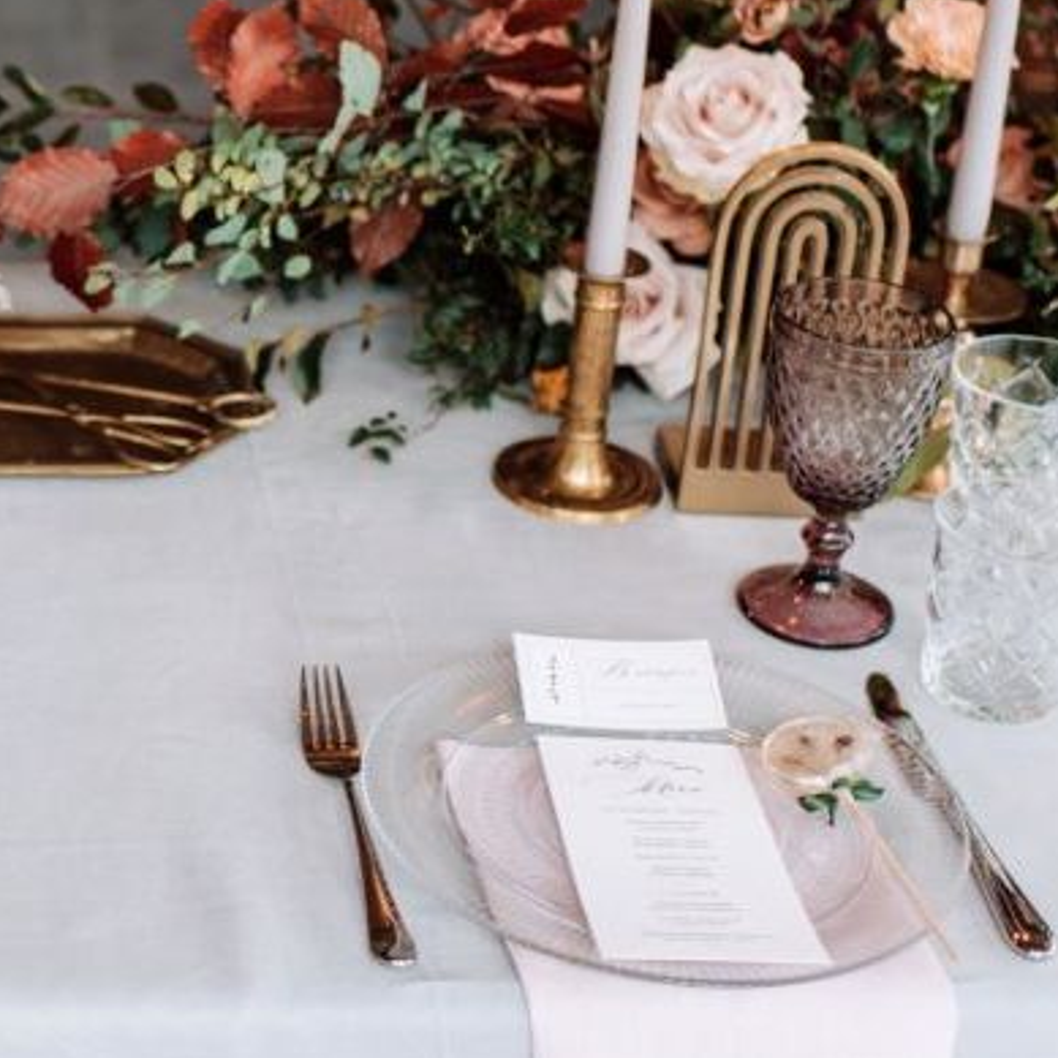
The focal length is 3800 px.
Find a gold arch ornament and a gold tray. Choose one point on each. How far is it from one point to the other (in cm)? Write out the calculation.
Gold arch ornament: pixel (738, 300), depth ≈ 201.0 cm
Gold tray: pixel (88, 363), depth ≈ 217.4 cm
Difference in the image plane ≈ 35.2 cm
Depth difference = 217.4 - 201.0 = 16.4 cm
Distance = √(difference in the image plane² + depth difference²) = √(35.2² + 16.4²) = 38.8 cm
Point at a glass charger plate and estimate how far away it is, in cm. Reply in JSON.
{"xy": [542, 860], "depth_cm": 172.2}
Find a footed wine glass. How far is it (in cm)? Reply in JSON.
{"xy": [844, 441], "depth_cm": 187.7}
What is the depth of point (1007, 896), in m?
1.703
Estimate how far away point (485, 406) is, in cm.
212.5
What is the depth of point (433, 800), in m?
1.760
